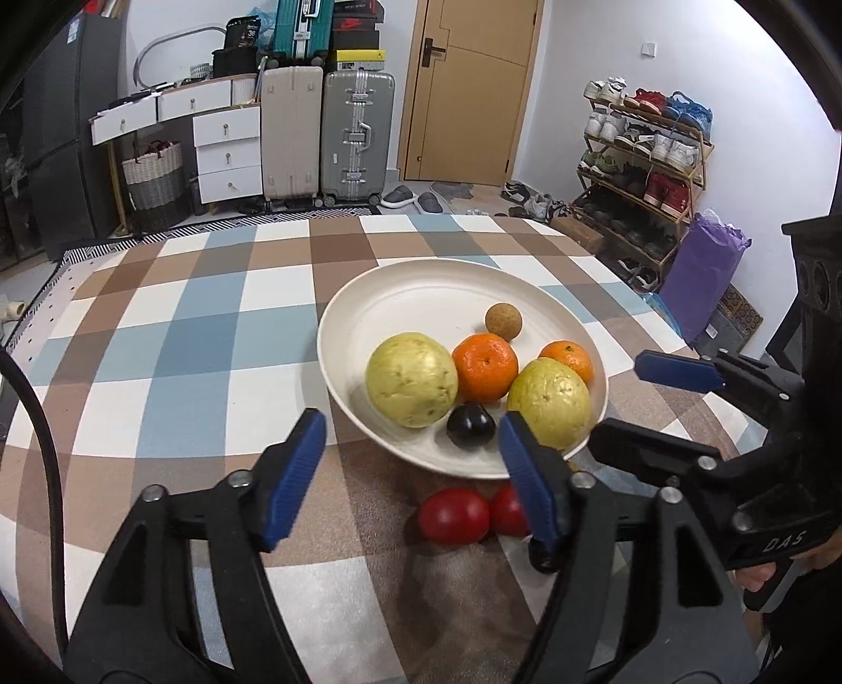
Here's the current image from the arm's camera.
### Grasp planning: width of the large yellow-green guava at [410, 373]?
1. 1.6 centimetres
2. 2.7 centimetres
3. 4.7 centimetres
3

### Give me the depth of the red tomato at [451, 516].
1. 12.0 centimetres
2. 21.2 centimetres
1

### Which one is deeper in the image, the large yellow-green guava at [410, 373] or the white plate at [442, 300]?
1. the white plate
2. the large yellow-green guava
1

